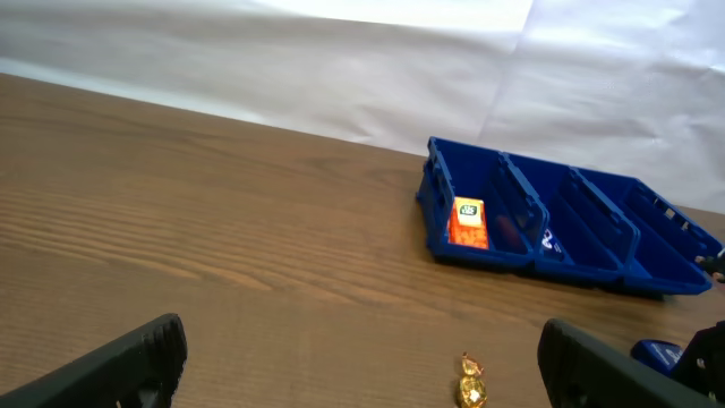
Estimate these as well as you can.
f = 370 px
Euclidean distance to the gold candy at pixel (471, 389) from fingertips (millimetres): 208
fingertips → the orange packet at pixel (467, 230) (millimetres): 312
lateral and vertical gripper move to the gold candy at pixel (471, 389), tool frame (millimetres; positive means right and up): [77, -160]
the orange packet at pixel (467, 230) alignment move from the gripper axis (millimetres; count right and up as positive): [101, -122]
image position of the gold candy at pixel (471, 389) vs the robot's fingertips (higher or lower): lower
